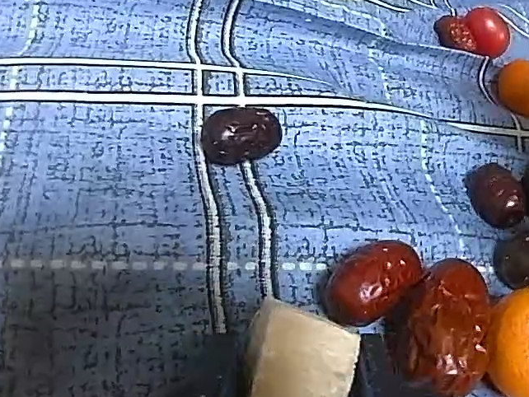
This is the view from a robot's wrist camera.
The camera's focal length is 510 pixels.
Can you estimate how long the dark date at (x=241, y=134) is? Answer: 2.8 centimetres
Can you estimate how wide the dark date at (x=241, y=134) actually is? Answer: 1.9 centimetres
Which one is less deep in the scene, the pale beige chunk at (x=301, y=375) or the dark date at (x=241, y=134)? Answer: the pale beige chunk
